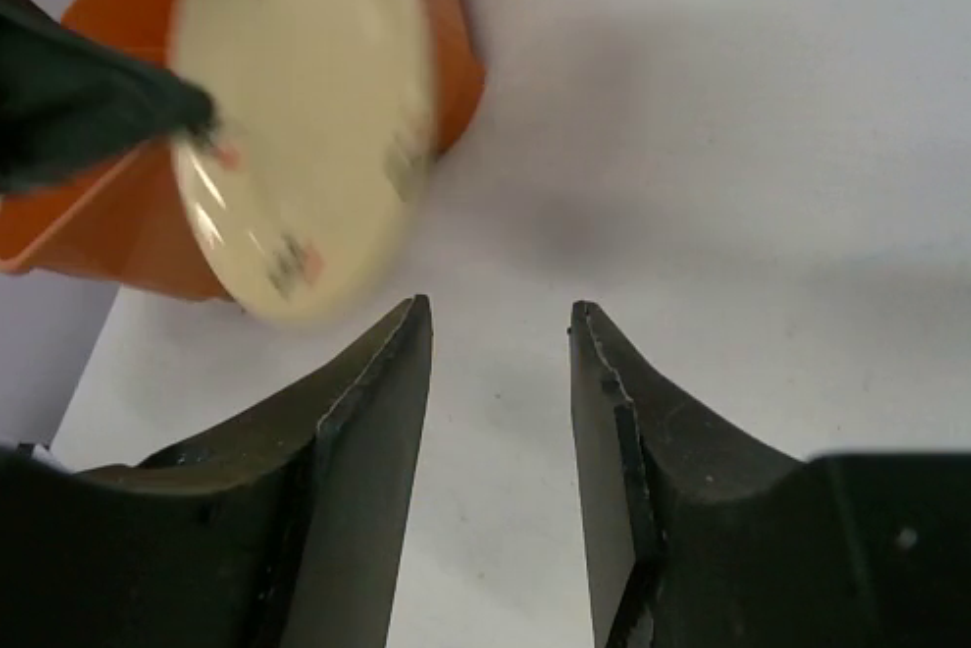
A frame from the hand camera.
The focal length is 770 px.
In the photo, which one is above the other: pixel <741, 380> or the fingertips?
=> the fingertips
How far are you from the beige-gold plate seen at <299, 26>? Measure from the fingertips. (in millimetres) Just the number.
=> 175
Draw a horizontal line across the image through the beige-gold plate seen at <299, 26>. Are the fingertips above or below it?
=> below
